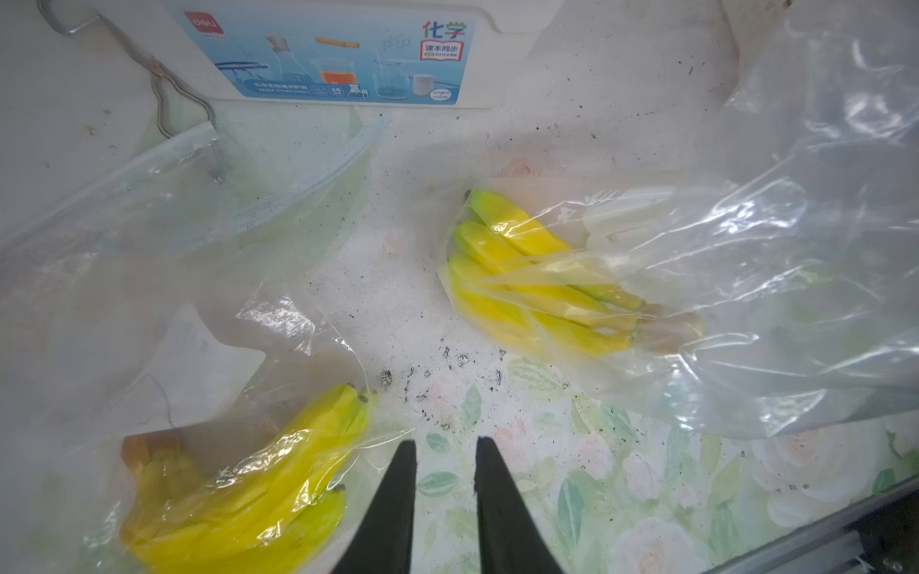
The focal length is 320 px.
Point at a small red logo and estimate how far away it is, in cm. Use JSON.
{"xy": [202, 20], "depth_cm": 19.3}
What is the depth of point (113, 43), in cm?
27.9
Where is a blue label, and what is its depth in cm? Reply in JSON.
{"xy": [323, 52], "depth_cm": 22.2}
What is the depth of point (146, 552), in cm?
20.3
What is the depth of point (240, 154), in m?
0.284
